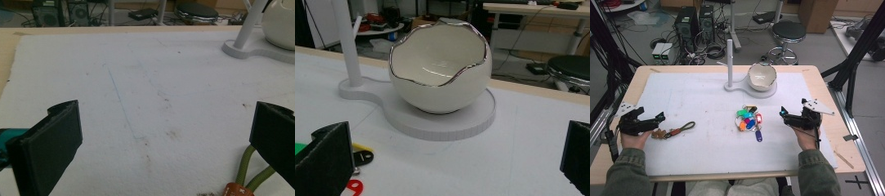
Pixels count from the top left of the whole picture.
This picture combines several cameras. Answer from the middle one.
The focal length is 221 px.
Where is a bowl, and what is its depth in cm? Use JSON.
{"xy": [438, 68], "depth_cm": 33.1}
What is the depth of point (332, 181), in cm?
7.4
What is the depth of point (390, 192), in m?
0.210
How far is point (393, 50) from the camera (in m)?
0.288
